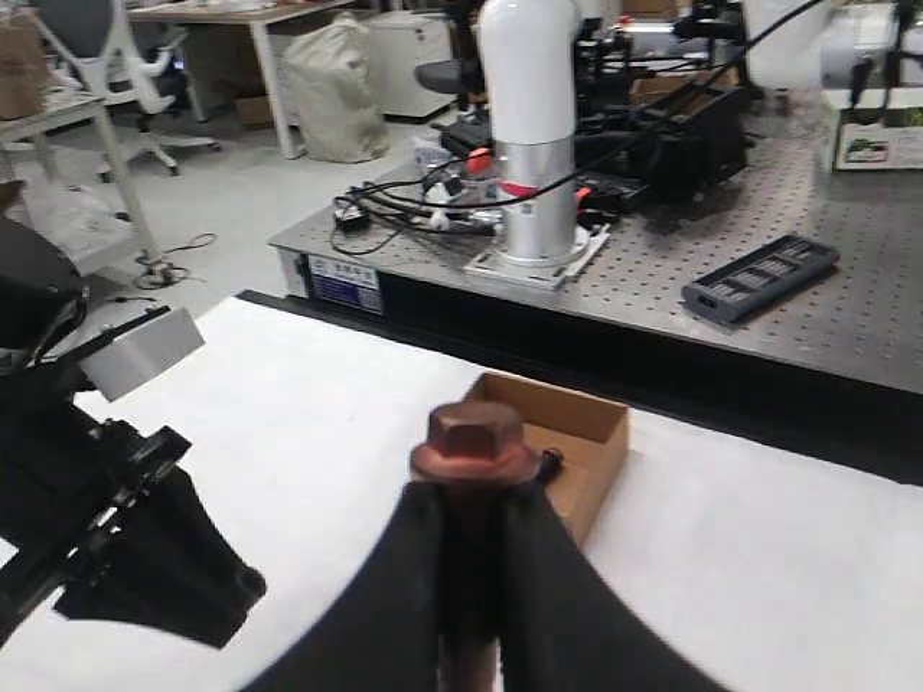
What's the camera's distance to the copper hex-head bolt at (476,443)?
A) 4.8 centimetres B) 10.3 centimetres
B) 10.3 centimetres

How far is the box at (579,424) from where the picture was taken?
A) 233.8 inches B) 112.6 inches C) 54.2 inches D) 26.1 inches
D) 26.1 inches

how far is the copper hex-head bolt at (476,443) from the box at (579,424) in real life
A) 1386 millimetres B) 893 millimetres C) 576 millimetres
C) 576 millimetres

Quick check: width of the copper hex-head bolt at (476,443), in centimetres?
1.5 centimetres

